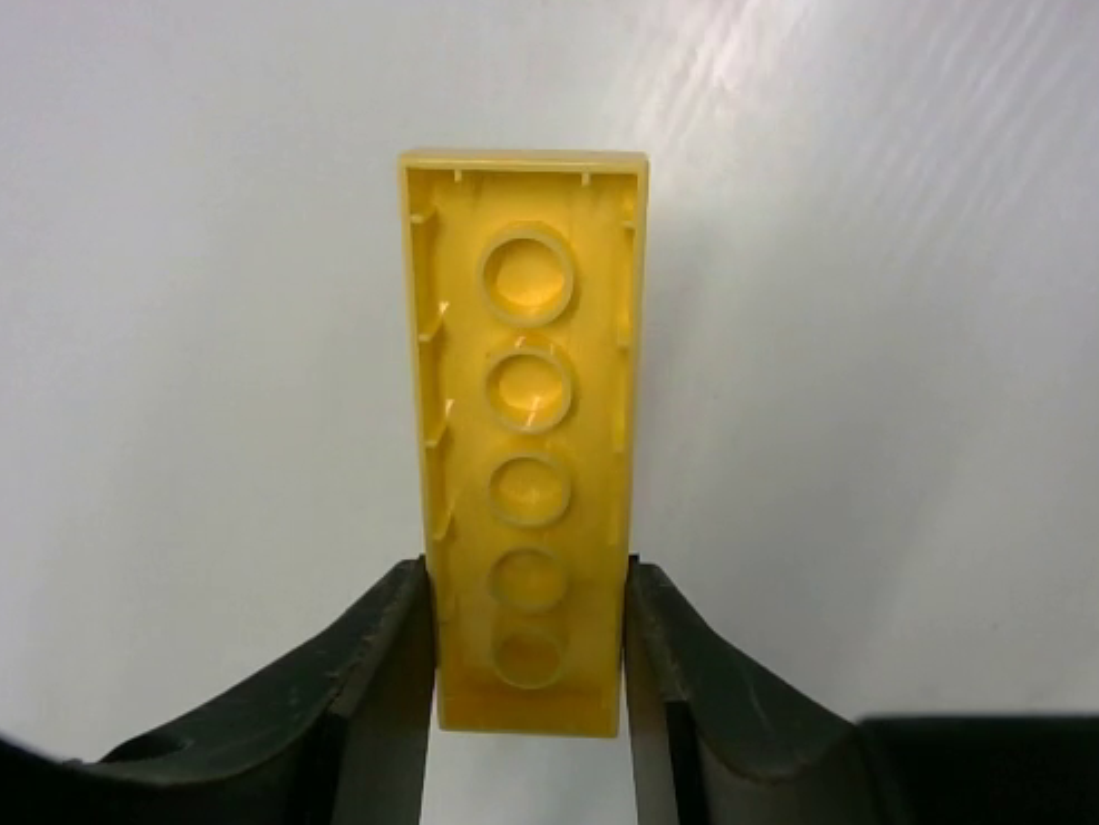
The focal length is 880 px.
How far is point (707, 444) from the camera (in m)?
0.21
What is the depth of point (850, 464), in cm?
21.0
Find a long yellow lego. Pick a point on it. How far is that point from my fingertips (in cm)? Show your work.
Where the fingertips would meet: at (530, 580), depth ≈ 14.9 cm
Long yellow lego: at (524, 241), depth ≈ 11.9 cm
Ahead = object depth − fingertip depth = 11.9 − 14.9 = -3.0 cm
Right of the fingertips ≈ 0.1 cm
Down from the fingertips ≈ -5.0 cm
Total distance = √(ahead² + right² + down²) = √((-3.0)² + 0.1² + (-5.0)²) = 5.8 cm
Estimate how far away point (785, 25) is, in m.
0.19
